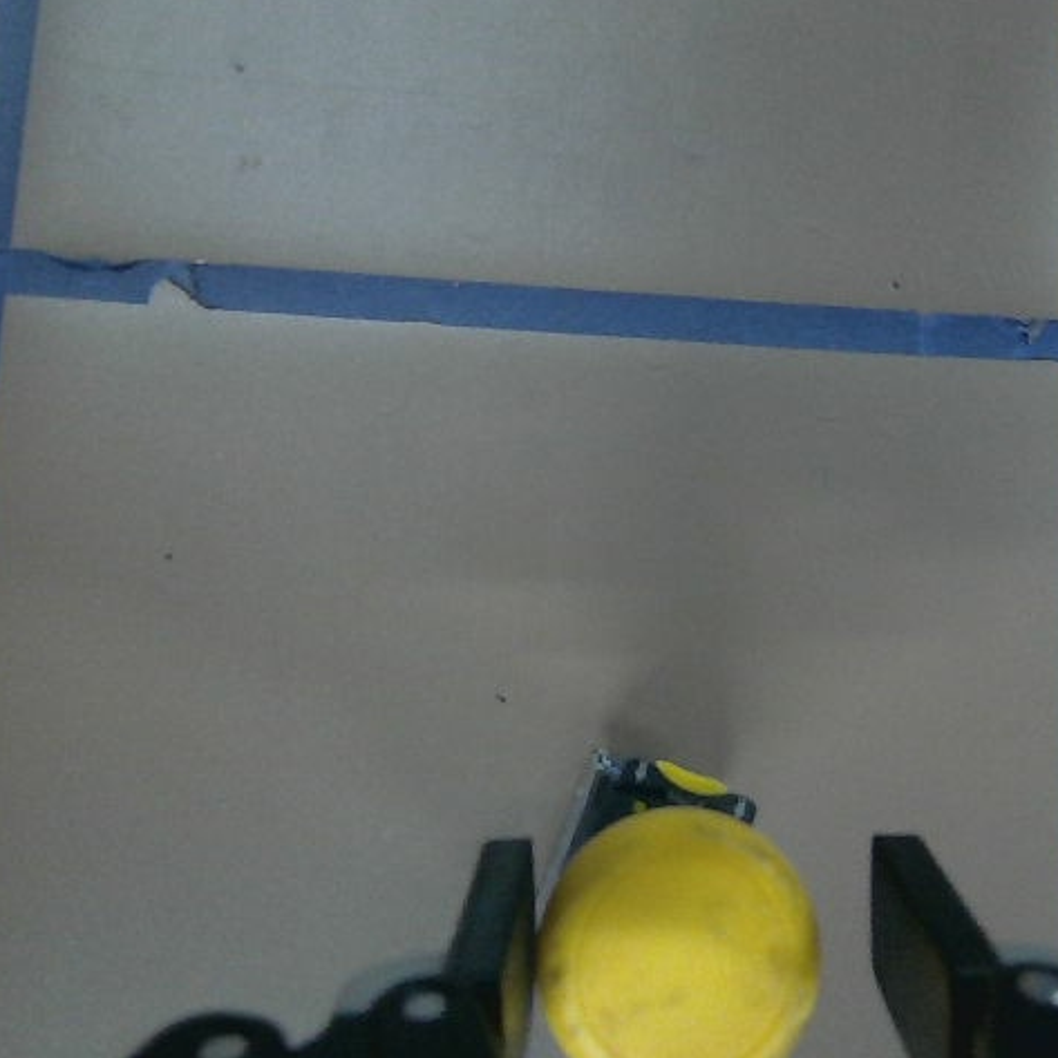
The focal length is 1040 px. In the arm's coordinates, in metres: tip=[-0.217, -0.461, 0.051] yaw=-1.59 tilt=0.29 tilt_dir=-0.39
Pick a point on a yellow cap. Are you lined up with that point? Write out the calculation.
Yellow cap: at (681, 927)
Where the gripper would land: (700, 898)
Offset right in the picture ≈ -0.006 m
Offset up in the picture ≈ 0.000 m
Picture right, in the arm's axes = (cos(yaw), sin(yaw)) = (cos(-1.59), sin(-1.59)) = (-0.019, -1.000)
Picture up, in the arm's axes = (-sin(yaw), cos(yaw)) = (1.000, -0.019)
Move = offset right × picture right + offset up × picture up = -0.006 × (-0.019, -1.000) + 0.000 × (1.000, -0.019) = (0.000, 0.006) m
Target = tip + move = (-0.217, -0.461) + (0.000, 0.006) = (-0.217, -0.455) m
Length of the move = √(0.000² + 0.006²) = 0.006 m
Lined up (within 0.02 m)? 0.006 < 0.02, so yes
